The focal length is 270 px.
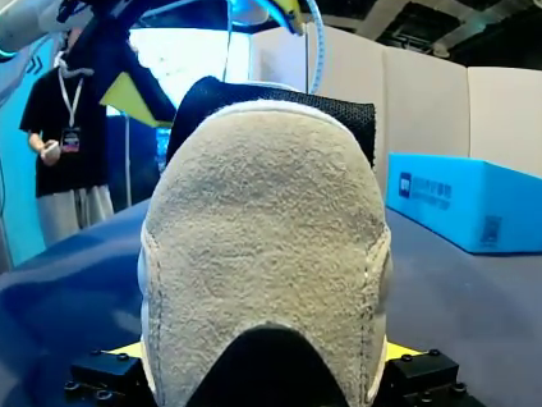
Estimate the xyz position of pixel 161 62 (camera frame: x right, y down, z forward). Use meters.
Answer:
(-0.727, -0.990, 1.553)

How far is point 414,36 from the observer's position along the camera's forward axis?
3884 mm

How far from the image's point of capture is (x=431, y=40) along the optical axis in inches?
147.60

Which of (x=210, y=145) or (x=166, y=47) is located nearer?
(x=210, y=145)

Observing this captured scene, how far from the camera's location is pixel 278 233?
0.068m

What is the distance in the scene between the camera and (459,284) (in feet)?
0.757

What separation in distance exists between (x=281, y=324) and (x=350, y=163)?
0.156ft

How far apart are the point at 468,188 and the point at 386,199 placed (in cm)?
32.5

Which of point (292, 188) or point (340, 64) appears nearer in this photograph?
point (292, 188)

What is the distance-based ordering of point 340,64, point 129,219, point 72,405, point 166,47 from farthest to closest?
point 340,64 → point 166,47 → point 129,219 → point 72,405

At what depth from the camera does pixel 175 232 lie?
0.070 metres

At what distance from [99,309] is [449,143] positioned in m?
2.385

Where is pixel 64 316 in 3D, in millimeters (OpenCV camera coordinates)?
(-168, 85, 156)

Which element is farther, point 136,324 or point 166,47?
point 166,47

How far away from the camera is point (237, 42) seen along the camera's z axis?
1.711 metres

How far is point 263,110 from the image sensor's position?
7.6 cm

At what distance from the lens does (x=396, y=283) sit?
0.241 metres

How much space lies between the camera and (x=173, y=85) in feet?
5.331

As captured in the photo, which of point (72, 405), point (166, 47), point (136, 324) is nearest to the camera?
point (72, 405)

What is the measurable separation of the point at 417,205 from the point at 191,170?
21.31 inches

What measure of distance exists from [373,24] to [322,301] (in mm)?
5516

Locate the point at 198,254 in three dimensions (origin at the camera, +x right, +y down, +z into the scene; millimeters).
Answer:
(-19, 13, 67)

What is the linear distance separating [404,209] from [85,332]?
2.013 ft
